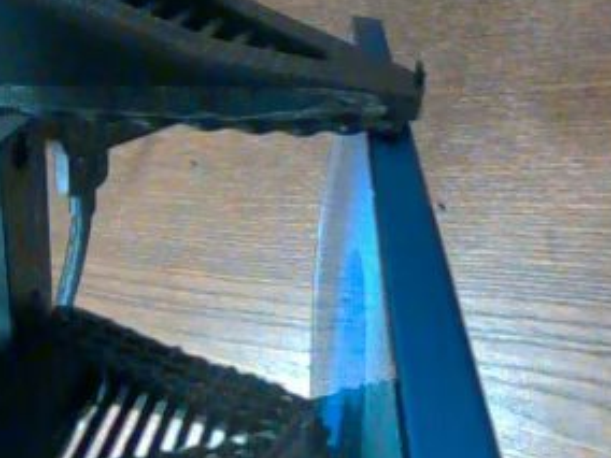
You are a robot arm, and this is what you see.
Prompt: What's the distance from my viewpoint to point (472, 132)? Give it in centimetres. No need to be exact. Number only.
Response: 22

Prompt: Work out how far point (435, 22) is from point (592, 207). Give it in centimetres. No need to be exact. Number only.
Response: 8

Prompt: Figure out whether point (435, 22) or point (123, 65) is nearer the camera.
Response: point (123, 65)

